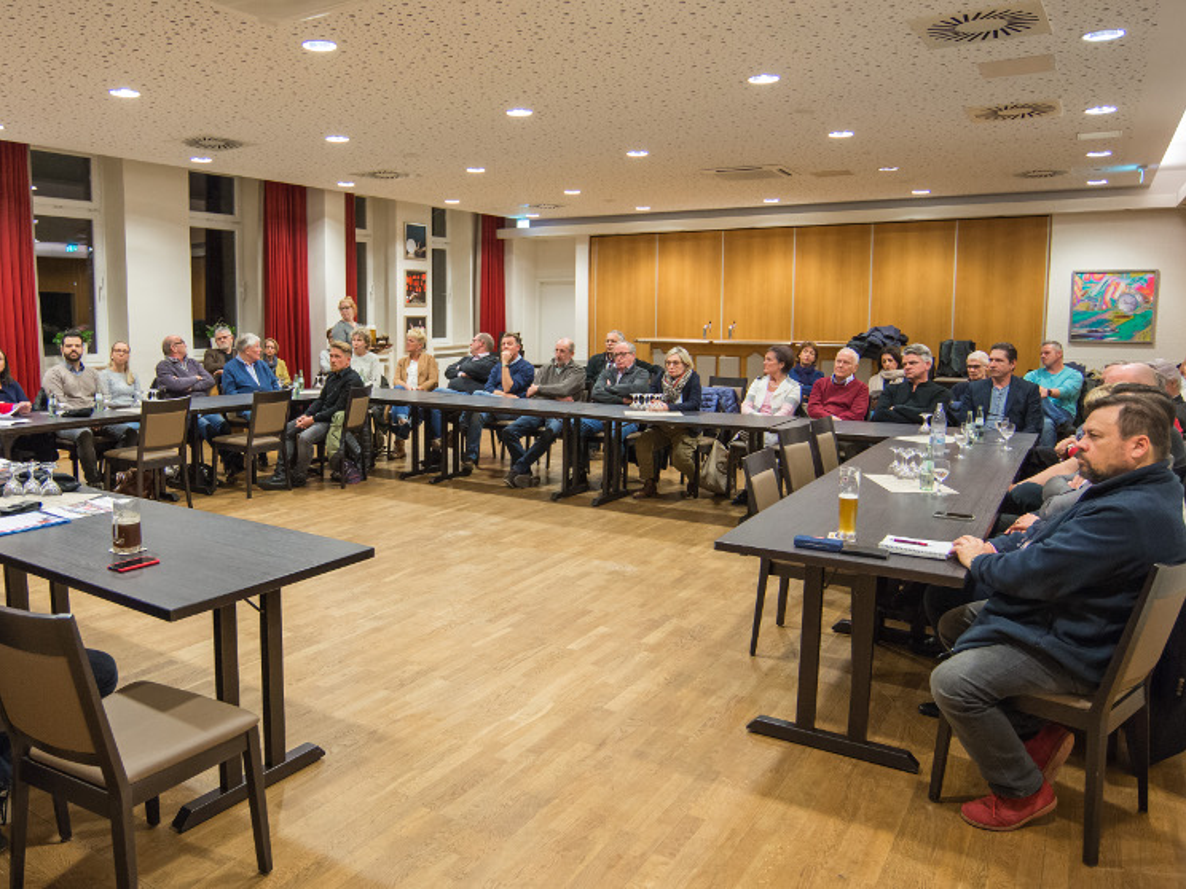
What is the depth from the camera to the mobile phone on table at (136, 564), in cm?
268.8
